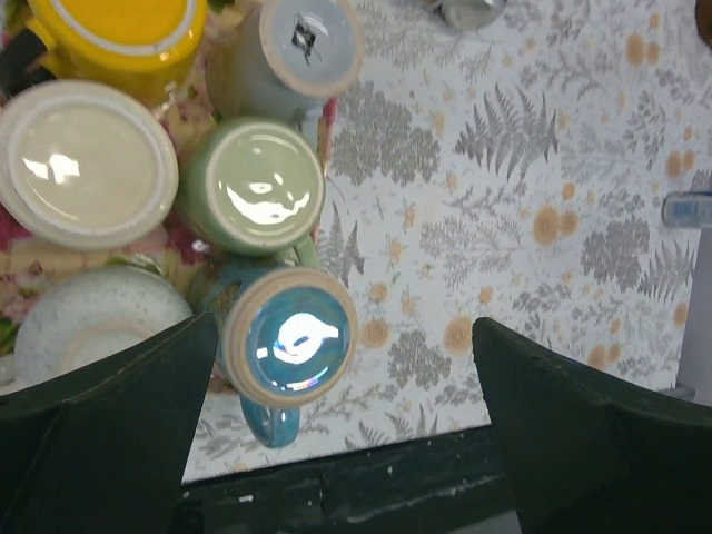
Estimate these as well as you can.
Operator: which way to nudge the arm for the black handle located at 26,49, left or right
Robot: left
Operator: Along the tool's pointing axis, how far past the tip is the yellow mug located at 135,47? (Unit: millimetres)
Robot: 141
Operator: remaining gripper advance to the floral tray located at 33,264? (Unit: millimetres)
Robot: 98
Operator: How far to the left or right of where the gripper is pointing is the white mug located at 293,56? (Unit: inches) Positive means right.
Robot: -1.2
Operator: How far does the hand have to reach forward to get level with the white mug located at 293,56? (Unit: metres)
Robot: 0.171
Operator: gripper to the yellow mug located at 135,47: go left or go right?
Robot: left
